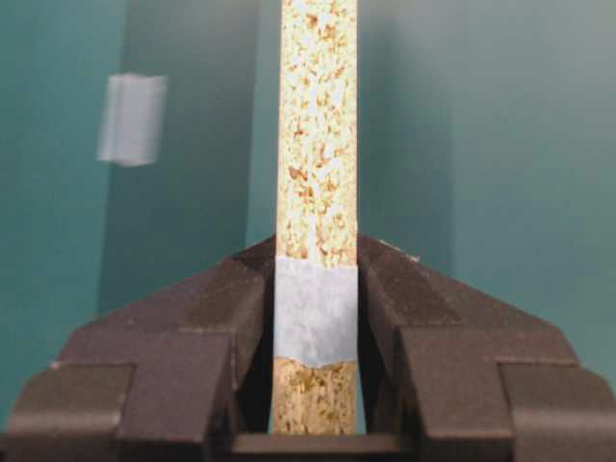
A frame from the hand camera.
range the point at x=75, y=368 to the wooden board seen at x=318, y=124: 7.2 cm
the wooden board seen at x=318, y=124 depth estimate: 12.8 cm
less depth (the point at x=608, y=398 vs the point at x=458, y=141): The point at x=608, y=398
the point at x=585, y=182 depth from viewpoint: 20.9 cm
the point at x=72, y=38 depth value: 24.9 cm
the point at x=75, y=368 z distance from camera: 7.8 cm
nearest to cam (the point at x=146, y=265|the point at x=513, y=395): The point at x=513, y=395
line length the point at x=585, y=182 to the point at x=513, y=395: 15.9 cm
